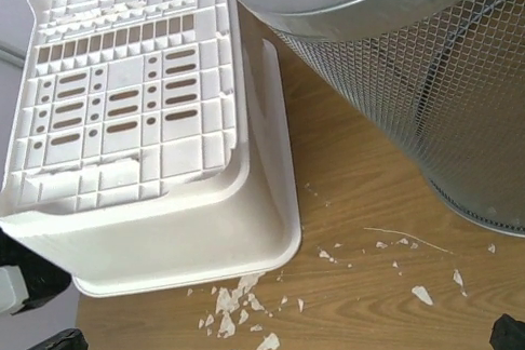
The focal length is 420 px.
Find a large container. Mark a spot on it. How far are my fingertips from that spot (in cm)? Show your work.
Where the fingertips would meet: pixel (293, 348), depth ≈ 9.6 cm
Large container: pixel (149, 179), depth ≈ 36.1 cm
Forward = object depth - fingertip depth = 36.1 - 9.6 = 26.5 cm
Right of the fingertips ≈ -12.1 cm
Down from the fingertips ≈ -5.3 cm
Distance = sqrt(forward^2 + right^2 + down^2) = sqrt(26.5^2 + (-12.1)^2 + (-5.3)^2) = 29.6 cm
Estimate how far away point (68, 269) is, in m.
0.430
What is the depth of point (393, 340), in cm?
37.2
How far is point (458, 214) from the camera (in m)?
0.361
